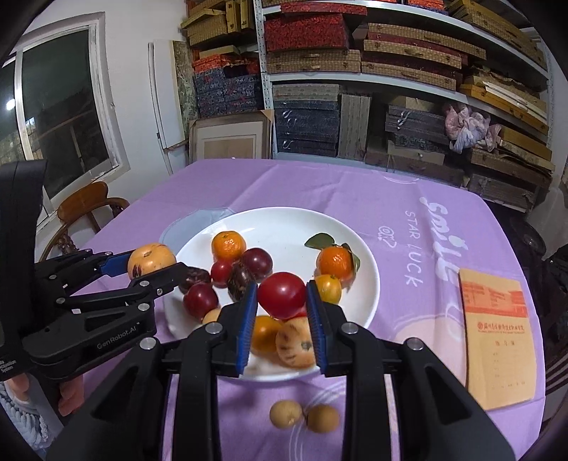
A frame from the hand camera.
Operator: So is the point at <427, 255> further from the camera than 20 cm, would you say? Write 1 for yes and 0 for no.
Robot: 1
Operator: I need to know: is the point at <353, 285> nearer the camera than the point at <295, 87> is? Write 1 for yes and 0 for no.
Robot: 1
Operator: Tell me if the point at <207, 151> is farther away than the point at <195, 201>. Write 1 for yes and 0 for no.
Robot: 1
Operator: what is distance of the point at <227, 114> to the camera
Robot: 125.6 cm
